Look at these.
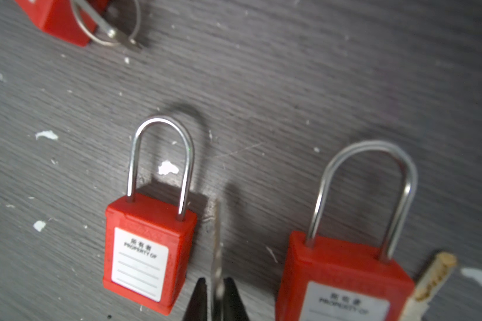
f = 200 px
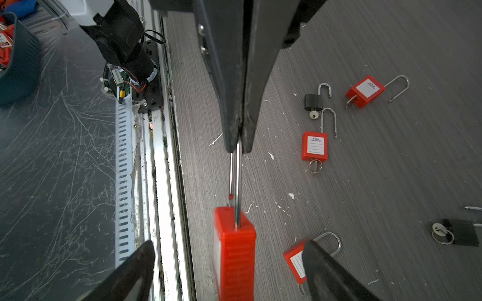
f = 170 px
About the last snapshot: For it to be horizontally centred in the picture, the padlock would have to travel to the left.
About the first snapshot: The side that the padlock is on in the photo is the left.
